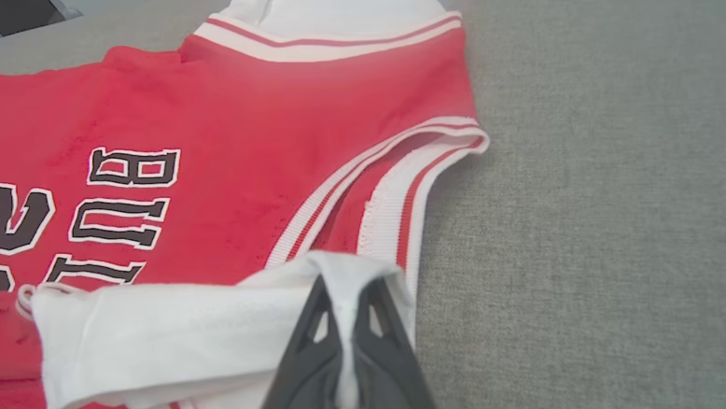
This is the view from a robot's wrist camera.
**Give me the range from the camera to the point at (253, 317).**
11.9 centimeters

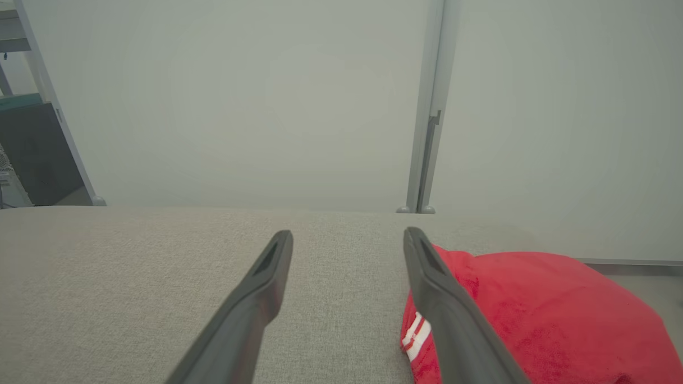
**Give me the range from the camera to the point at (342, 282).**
31.5 centimeters

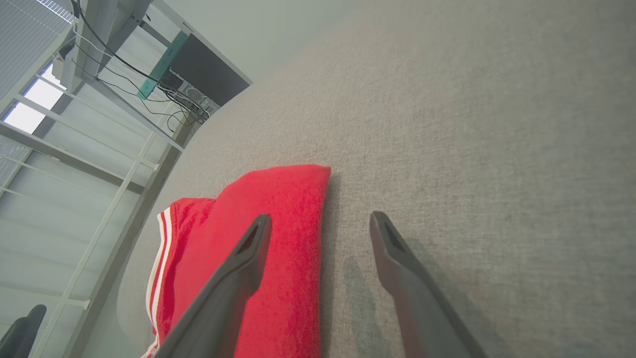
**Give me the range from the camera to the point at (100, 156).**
151.6 centimeters

